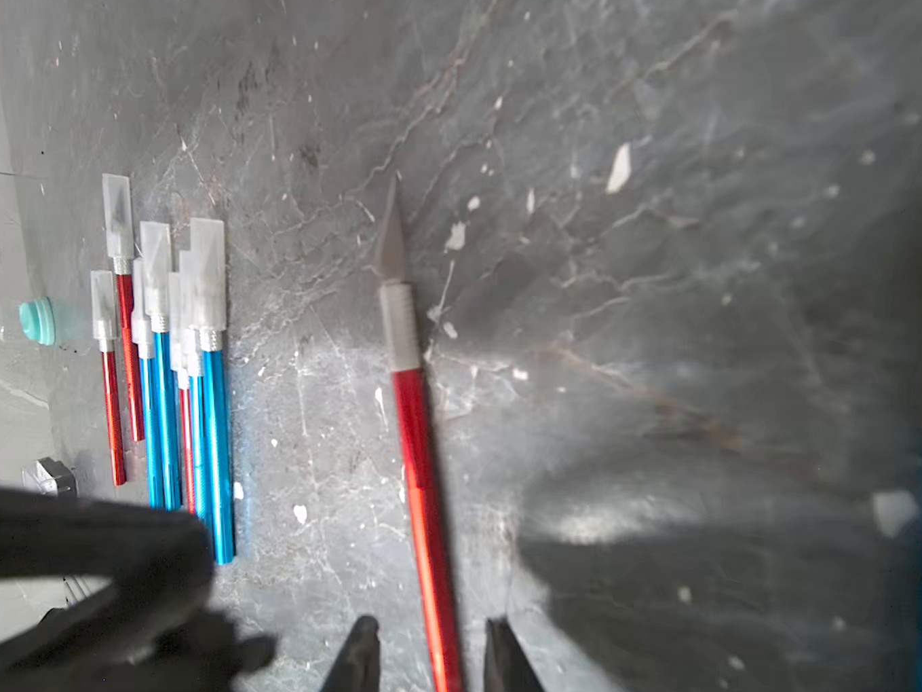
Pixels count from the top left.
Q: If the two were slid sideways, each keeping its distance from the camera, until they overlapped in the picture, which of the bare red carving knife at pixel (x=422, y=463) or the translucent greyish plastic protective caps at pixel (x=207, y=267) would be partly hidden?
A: the translucent greyish plastic protective caps
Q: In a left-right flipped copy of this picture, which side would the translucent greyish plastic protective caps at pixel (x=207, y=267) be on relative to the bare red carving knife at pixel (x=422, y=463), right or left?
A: right
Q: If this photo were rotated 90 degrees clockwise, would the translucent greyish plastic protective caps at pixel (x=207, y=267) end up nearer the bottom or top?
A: top
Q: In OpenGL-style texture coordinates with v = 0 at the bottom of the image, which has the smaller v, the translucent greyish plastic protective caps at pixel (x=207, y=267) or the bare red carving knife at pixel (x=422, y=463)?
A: the bare red carving knife
